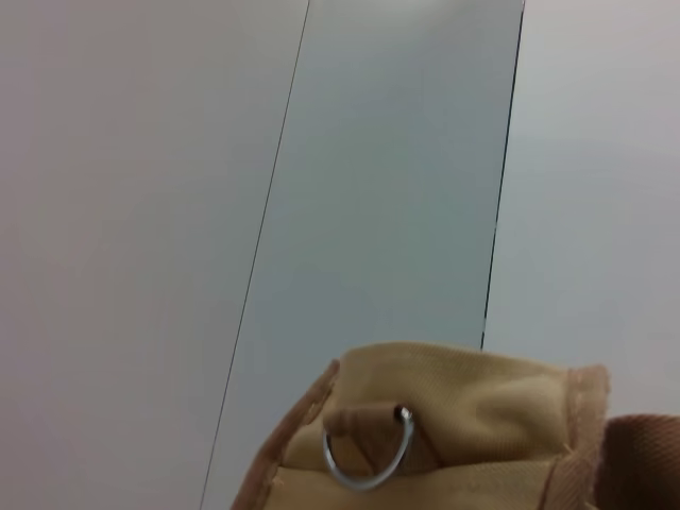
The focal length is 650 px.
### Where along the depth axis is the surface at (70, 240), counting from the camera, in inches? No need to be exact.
18 inches.

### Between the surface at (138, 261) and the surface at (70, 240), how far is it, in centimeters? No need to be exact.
Close to 5 centimeters.

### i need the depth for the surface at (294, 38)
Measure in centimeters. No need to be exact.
The surface at (294, 38) sits about 60 centimeters away.

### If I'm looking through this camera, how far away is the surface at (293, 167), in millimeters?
The depth is 586 millimeters.

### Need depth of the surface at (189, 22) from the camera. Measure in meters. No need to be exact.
Its depth is about 0.54 meters.

